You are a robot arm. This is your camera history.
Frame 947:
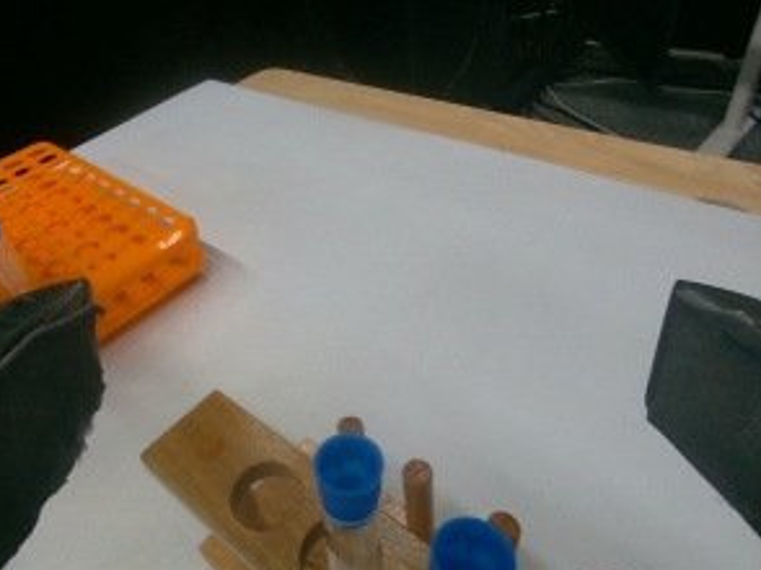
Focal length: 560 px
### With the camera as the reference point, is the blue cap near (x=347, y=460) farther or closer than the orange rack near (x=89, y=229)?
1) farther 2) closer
2)

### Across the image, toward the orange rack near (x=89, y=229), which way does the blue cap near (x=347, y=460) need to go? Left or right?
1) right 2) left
2)

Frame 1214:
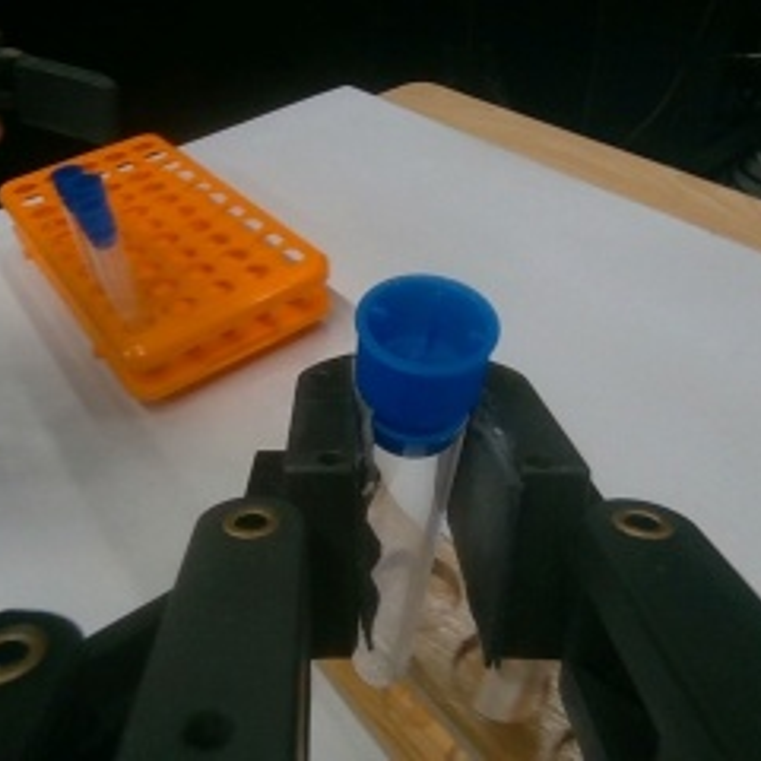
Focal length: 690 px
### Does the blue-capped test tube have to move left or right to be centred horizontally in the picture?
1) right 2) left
1)

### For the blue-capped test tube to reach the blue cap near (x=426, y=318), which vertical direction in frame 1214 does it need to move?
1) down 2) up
1)

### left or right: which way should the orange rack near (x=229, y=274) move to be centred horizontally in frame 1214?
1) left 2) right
2)

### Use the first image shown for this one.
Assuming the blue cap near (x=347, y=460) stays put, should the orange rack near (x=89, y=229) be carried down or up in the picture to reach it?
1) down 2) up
1)

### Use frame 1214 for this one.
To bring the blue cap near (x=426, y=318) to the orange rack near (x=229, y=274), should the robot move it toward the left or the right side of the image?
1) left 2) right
1)

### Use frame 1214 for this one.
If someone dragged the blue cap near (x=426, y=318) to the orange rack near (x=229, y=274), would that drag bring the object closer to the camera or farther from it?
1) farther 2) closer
1)

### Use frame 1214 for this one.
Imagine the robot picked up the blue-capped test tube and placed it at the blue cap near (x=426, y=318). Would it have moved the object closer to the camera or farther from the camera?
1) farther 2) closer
2)

